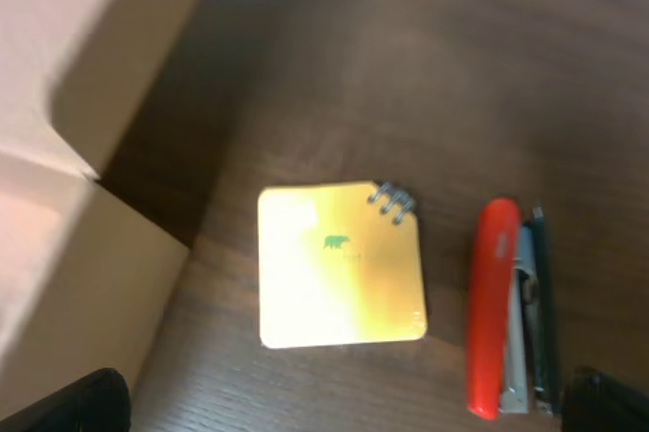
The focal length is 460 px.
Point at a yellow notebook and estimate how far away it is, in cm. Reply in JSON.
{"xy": [340, 280], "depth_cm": 22.4}
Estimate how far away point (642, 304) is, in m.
0.229
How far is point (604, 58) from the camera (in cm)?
26.4
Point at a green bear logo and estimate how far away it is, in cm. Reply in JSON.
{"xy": [334, 241], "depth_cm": 22.9}
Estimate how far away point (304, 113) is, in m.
0.260
